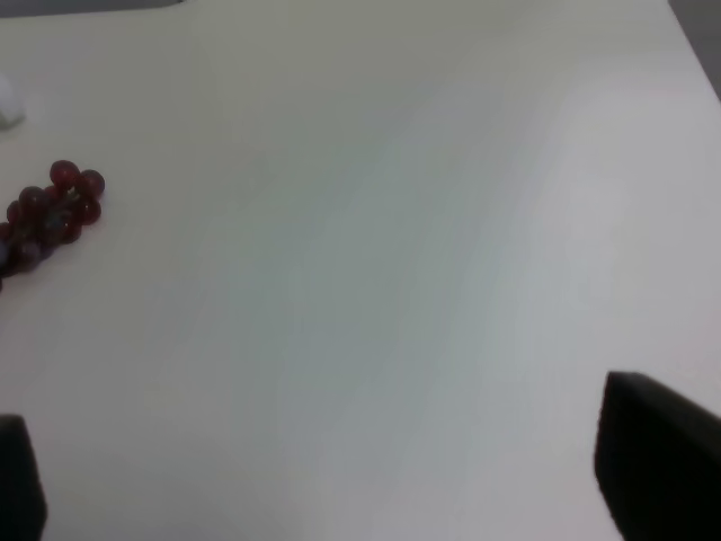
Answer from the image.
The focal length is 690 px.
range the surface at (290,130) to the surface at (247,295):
15 cm.
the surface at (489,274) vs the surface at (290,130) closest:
The surface at (489,274).
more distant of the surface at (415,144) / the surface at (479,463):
The surface at (415,144).
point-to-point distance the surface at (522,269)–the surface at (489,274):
2 cm.
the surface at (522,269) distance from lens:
45 cm.
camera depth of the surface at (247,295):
44 cm.
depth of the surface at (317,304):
43 cm.
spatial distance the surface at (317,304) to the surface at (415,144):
15 cm.
